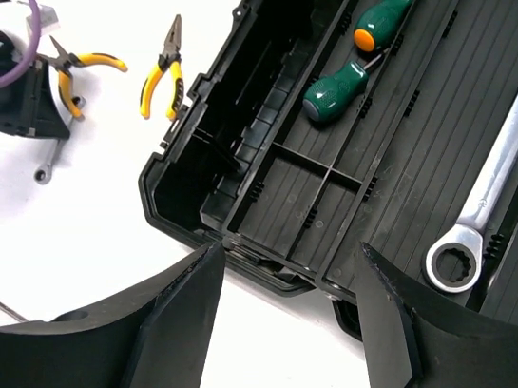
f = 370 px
### Sliding the green-handled screwdriver near column 376, row 27 straight sideways in the image until it meets the small silver wrench near column 463, row 239, which direction would it travel: left or right?
A: right B: left
A

### If the small silver wrench near column 463, row 239 got shoved toward the green-handled screwdriver near column 376, row 27, would it move to the right from the camera's view?
A: yes B: no
B

